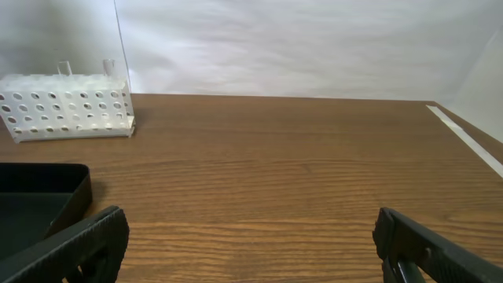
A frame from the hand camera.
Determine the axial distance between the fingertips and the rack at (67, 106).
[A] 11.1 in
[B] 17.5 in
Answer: A
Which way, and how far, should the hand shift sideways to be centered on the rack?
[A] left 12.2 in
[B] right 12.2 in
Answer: A
